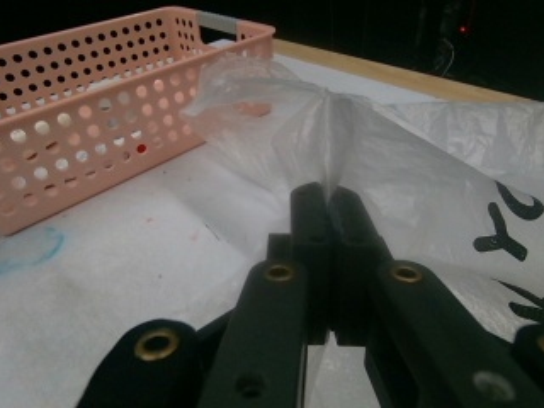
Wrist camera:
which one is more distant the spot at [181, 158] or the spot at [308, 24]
The spot at [308, 24], I'd say.
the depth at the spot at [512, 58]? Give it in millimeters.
Maybe 1523 millimetres.
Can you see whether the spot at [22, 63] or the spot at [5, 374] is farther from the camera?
The spot at [22, 63].
